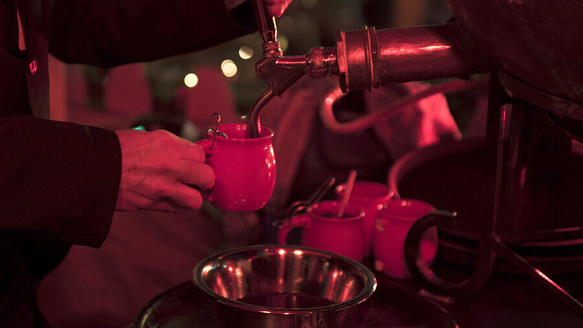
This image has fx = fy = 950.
Can you tell me which is farther away, the small pink cup at (330,229) or the metal tap lever at (270,56)?

the small pink cup

the depth at the pink ceramic mug at (240,168)?

I'd estimate 917 mm.

How much distance separates the camera from the stack of plate at (466,198)?

Roughly 1214 mm.

Estimate depth: the tap handle rod at (261,6).

The tap handle rod at (261,6) sits about 1049 mm away.

